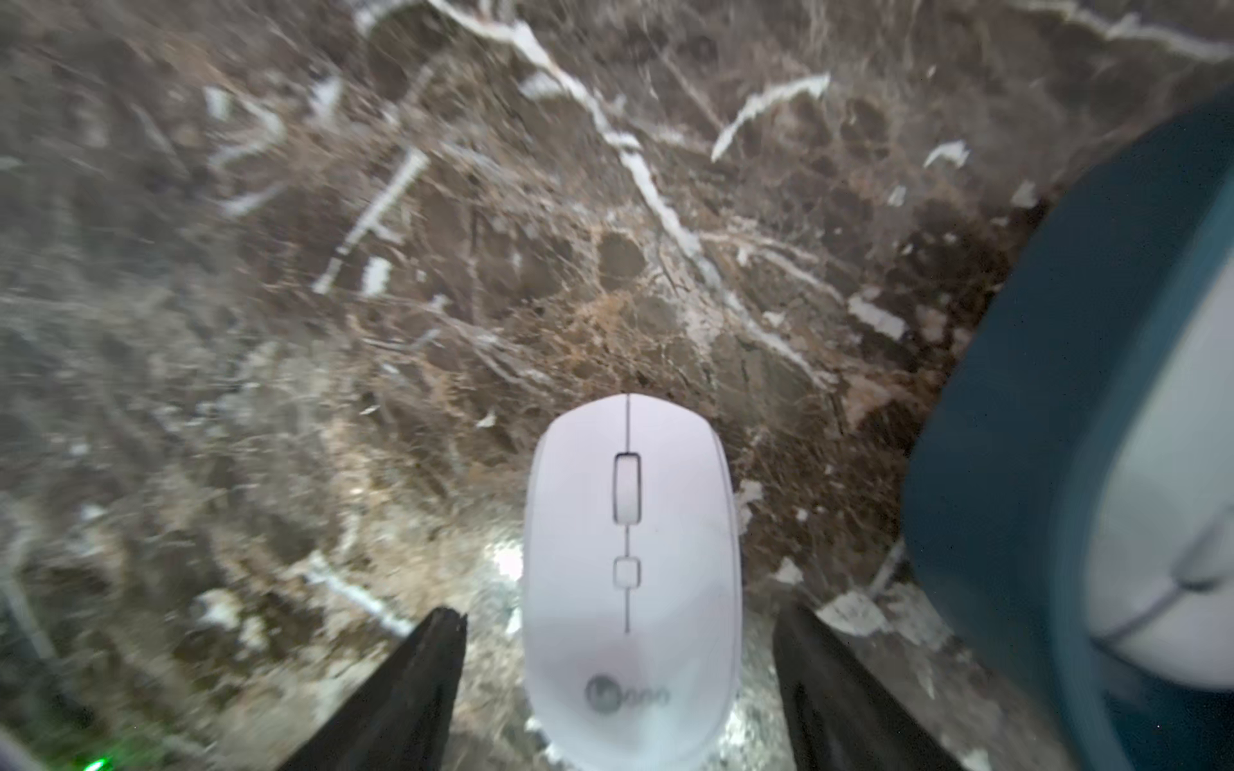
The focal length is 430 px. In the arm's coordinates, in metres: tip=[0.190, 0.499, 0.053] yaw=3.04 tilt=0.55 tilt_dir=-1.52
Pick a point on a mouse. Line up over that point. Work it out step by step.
Mouse: pixel (630, 533)
Going straight down, the gripper lands at: (618, 616)
Error right in the picture: about 0.003 m
Error up in the picture: about 0.017 m
Picture right, in the arm's axes = (cos(yaw), sin(yaw)) = (cos(3.04), sin(3.04)) = (-0.995, 0.101)
Picture up, in the arm's axes = (-sin(yaw), cos(yaw)) = (-0.101, -0.995)
Move = error right * picture right + error up * picture up = 0.003 * (-0.995, 0.101) + 0.017 * (-0.101, -0.995) = (-0.005, -0.017) m
Goal = tip + move = (0.190, 0.499) + (-0.005, -0.017) = (0.185, 0.482) m
Distance to move = sqrt((-0.005)^2 + (-0.017)^2) = 0.018 m
Lined up before moving (within 0.02 m)? 0.018 < 0.02, so yes
